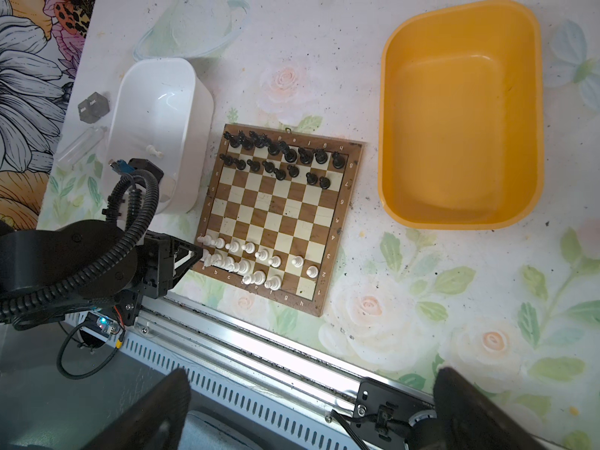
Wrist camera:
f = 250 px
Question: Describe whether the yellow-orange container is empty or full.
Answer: The yellow-orange container is empty.

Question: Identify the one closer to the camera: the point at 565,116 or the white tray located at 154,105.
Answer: The point at 565,116

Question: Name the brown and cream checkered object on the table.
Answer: a chessboard

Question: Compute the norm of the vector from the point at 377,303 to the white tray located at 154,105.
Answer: 53.6cm

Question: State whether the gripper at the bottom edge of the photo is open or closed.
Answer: open

